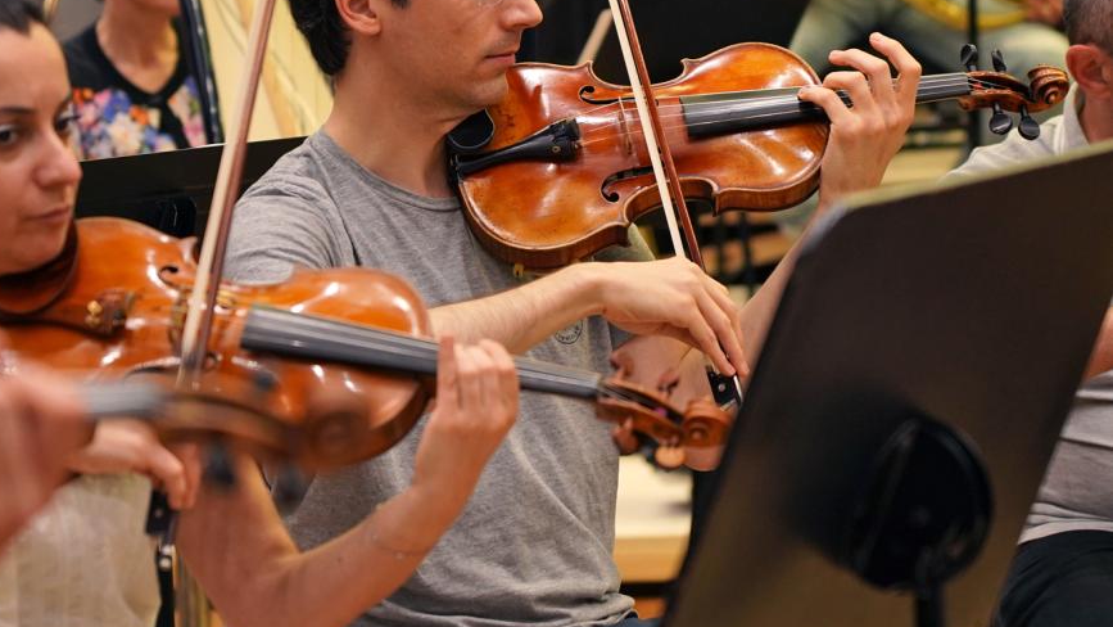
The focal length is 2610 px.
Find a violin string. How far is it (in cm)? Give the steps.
Location: (729, 107)
Opposite edges: (583, 129), (982, 82)
Apparent size = √((982 − 583)² + (129 − 82)²) = 402 px
Actual size ≈ 34.6 cm
Distance from the camera = focal length × actual size / apparent size = 2610 × 34.6 / 402 = 224.6 cm
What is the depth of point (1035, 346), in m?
1.814
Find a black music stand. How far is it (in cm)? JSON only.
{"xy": [710, 9], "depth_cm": 270.7}
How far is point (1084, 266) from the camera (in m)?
1.830
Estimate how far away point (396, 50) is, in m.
2.159
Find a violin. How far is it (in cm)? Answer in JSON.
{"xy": [285, 347], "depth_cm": 177.9}
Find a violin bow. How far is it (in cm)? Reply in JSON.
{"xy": [256, 54], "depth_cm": 186.4}
